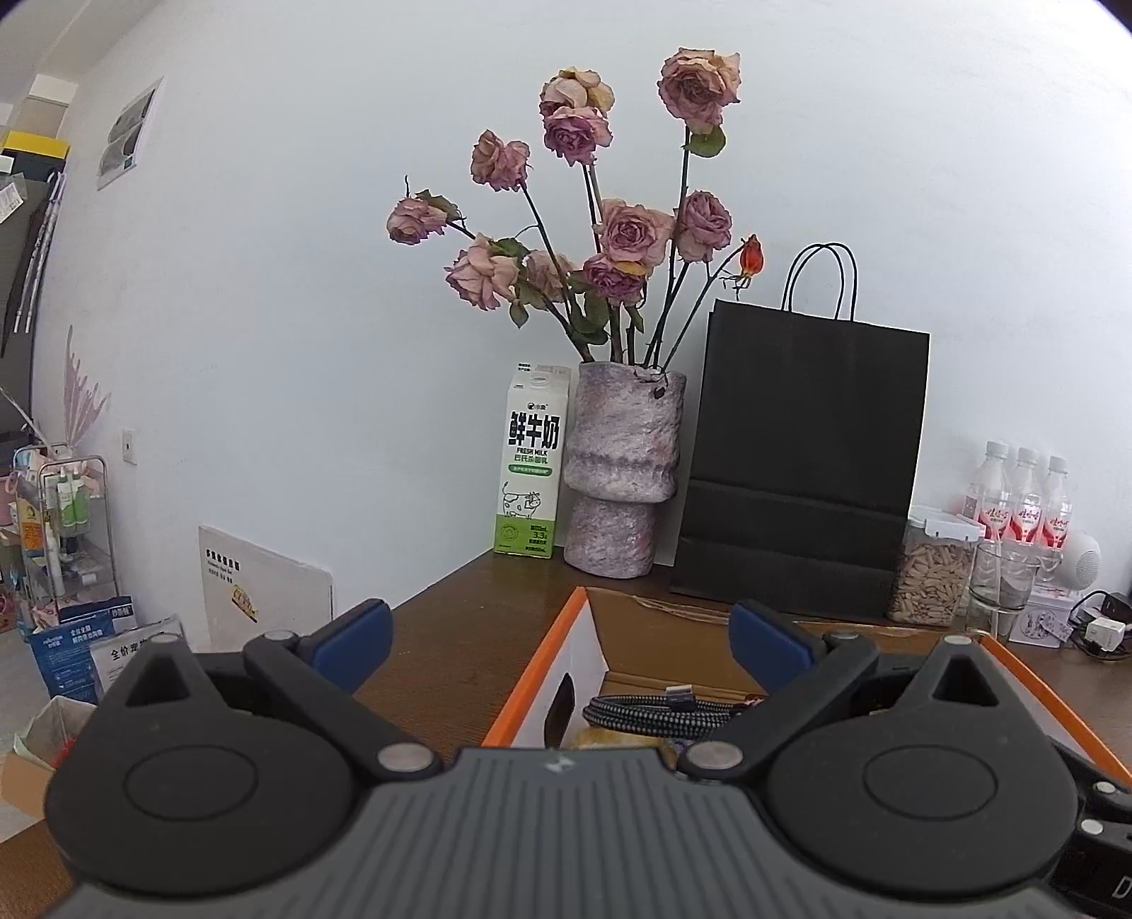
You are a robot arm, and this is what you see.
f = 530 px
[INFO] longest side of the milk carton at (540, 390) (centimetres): 23
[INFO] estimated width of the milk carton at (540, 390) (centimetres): 7
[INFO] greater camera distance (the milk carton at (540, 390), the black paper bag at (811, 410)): milk carton
